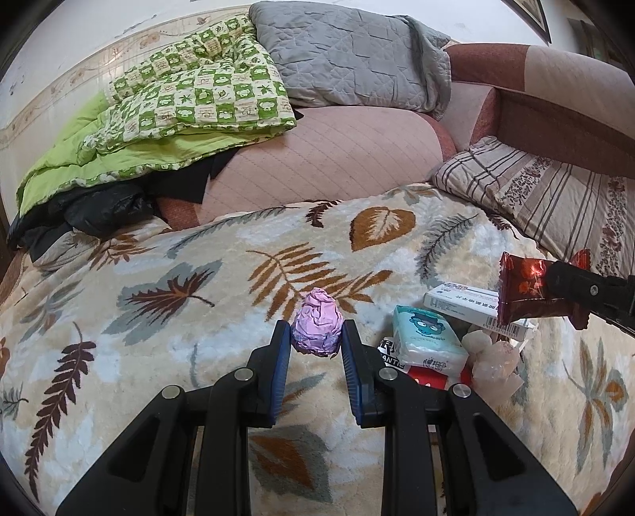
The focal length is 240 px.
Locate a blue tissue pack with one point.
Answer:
(427, 337)

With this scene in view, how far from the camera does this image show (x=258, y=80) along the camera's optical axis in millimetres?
370

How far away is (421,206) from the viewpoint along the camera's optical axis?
0.452 m

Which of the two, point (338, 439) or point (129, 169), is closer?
point (338, 439)

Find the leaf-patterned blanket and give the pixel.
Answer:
(159,318)

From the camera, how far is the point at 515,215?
361mm

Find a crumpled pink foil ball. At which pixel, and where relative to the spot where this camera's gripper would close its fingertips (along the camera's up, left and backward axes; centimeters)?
(316, 328), offset (0.6, 0.0, 2.3)

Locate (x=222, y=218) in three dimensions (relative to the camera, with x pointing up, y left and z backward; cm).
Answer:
(9.0, 18.5, -45.3)

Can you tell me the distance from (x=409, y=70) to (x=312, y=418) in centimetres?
84.3

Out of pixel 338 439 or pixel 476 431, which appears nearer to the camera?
pixel 476 431

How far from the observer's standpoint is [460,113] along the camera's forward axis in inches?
22.04

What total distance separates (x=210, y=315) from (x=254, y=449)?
14.2cm

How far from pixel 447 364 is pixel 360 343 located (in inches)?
3.74

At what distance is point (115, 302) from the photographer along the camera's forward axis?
9.42 inches

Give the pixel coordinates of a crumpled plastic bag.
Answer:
(496, 365)

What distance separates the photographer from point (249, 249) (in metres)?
0.334

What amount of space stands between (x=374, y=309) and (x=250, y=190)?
0.348m

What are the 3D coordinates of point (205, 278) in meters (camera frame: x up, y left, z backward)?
(-0.018, 0.137, -0.281)

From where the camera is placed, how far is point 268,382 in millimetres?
76

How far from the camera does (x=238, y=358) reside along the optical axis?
0.190 meters

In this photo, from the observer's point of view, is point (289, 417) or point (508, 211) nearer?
point (289, 417)

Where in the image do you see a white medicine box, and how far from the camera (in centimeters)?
(460,306), 18.8 centimeters
